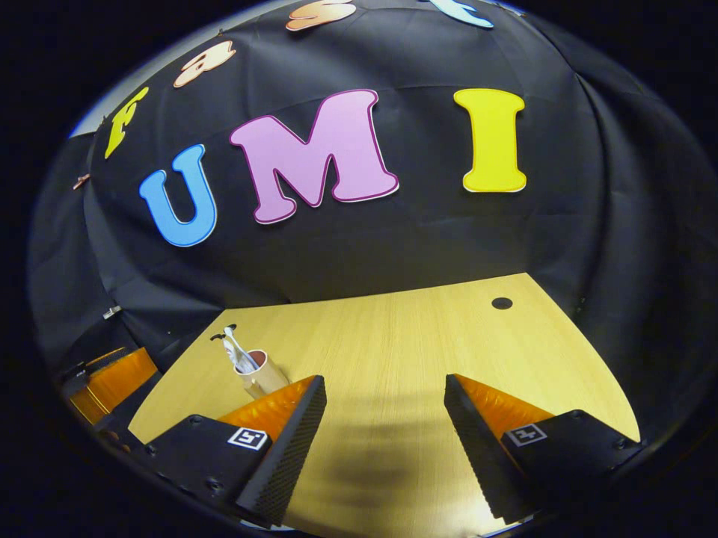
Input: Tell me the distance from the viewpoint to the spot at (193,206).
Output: Looks like 53.0 cm.
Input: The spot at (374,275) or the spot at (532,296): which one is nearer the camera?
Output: The spot at (532,296) is the nearer one.
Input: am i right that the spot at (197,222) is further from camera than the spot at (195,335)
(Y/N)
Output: N
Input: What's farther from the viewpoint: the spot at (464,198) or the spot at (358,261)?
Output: My answer is the spot at (358,261).
